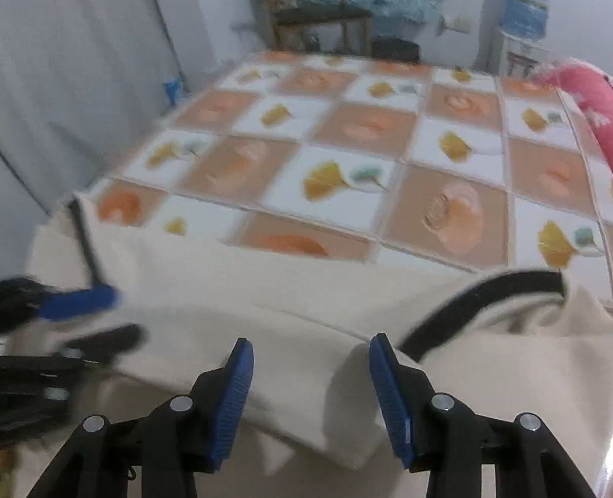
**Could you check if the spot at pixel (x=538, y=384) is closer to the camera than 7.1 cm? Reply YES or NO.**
NO

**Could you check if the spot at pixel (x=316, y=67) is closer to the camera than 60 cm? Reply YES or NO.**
YES

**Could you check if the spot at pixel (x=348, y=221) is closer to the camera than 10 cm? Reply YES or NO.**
NO

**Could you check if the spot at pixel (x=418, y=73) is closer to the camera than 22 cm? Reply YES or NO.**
NO

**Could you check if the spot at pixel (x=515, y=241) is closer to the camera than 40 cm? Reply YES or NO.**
YES

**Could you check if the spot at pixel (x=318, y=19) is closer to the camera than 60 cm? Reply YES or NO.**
NO

